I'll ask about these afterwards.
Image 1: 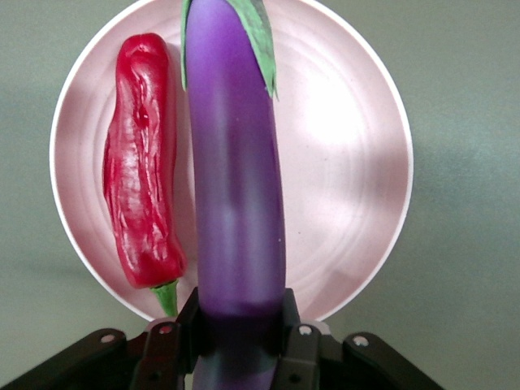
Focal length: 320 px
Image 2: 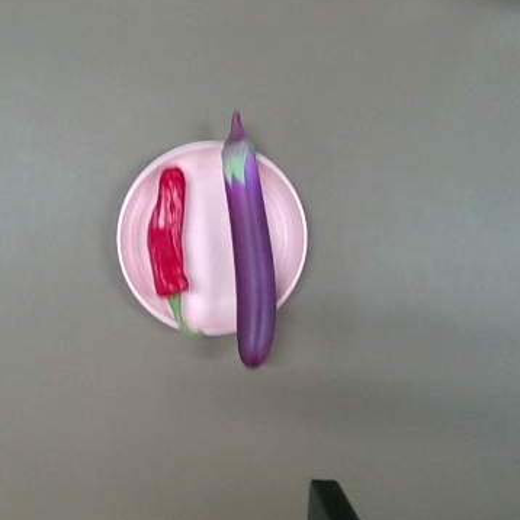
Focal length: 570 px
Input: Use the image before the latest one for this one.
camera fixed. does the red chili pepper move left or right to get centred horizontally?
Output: Right
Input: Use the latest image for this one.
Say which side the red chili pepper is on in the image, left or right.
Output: Left
